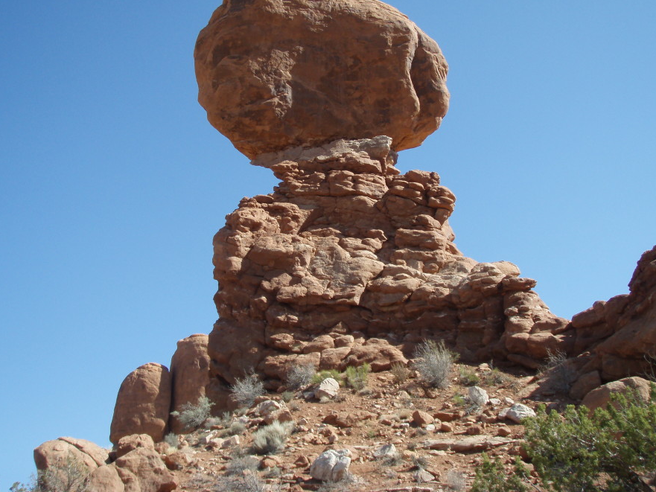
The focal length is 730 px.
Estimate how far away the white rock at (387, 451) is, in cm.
971.9
